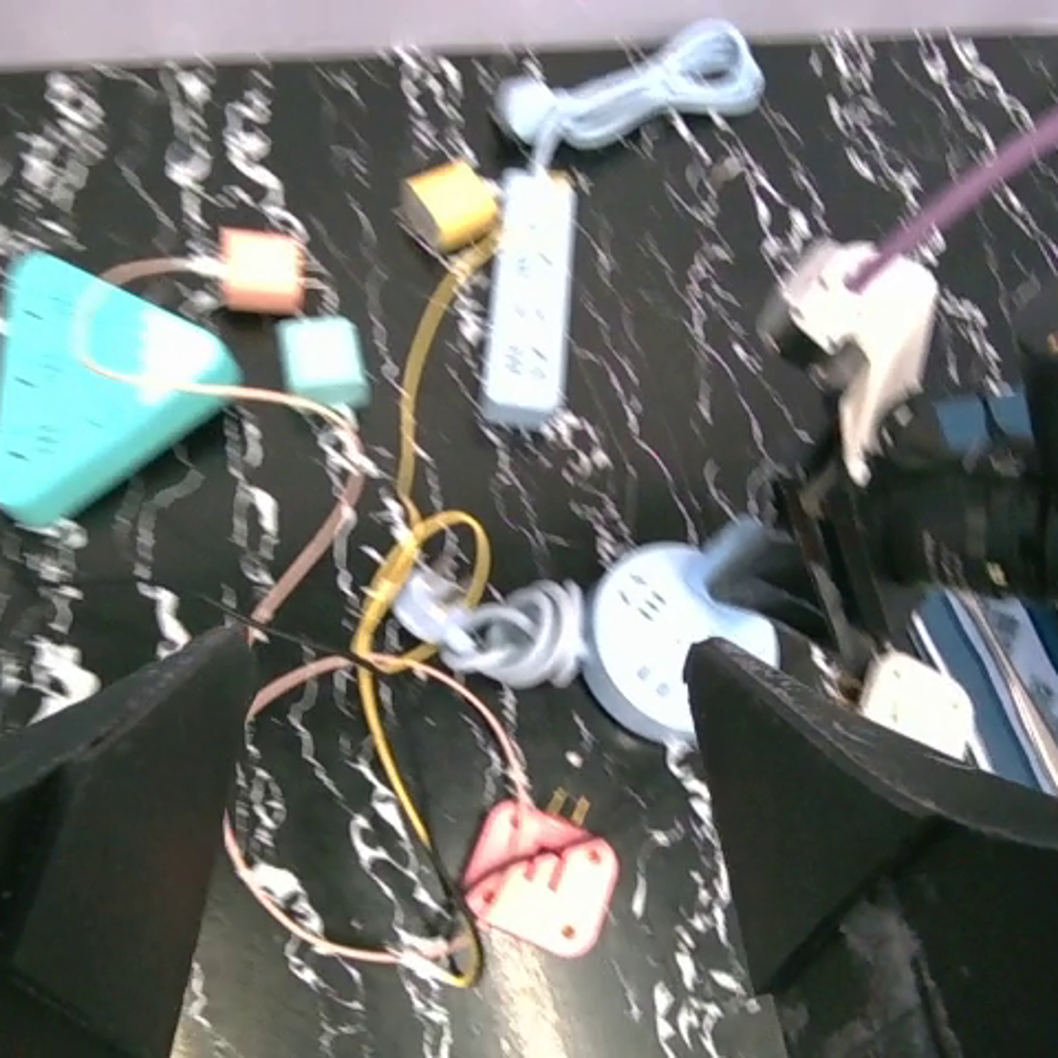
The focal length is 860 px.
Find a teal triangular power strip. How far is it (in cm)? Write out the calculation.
Pixel: (73, 430)
Edge pixels: (29, 526), (139, 298)
Size in the image = √((139 - 29)² + (526 - 298)²) = 253 px
Real size ≈ 13.0 cm
Depth = focal length · real size / size in the image = 860 · 13.0 / 253 = 44.2 cm
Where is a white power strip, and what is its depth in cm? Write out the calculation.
Pixel: (530, 314)
Edge pixels: (493, 297), (570, 303)
Size in the image = √((570 - 493)² + (303 - 297)²) = 77 px
Real size ≈ 4.6 cm
Depth = focal length · real size / size in the image = 860 · 4.6 / 77 = 51.4 cm
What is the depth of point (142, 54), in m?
0.569
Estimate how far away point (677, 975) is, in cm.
41.0
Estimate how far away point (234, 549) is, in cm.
45.4
